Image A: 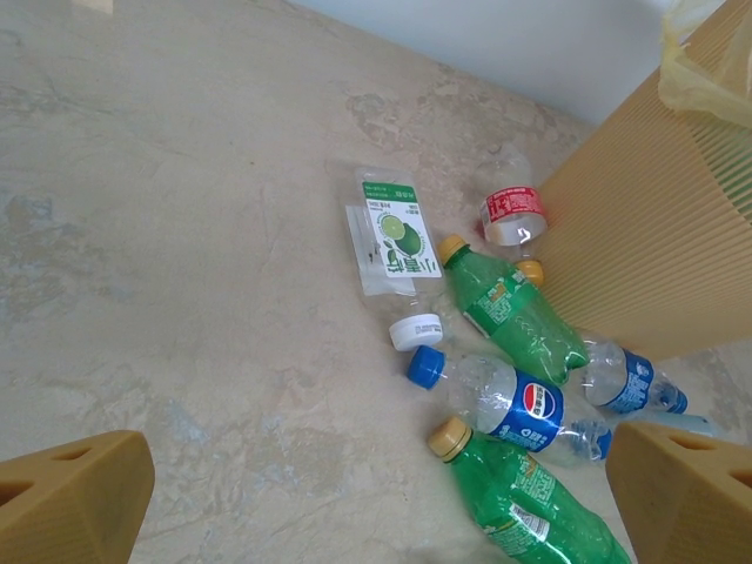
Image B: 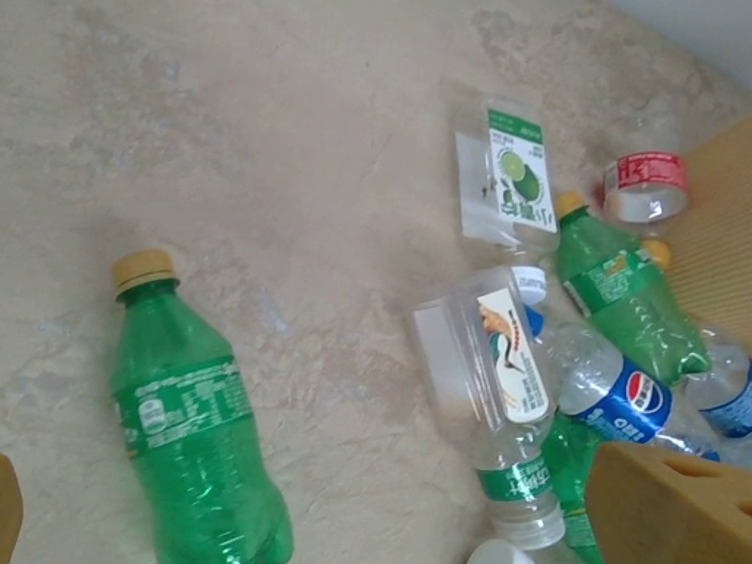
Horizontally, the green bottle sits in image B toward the left.
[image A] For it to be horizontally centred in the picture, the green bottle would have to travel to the left.
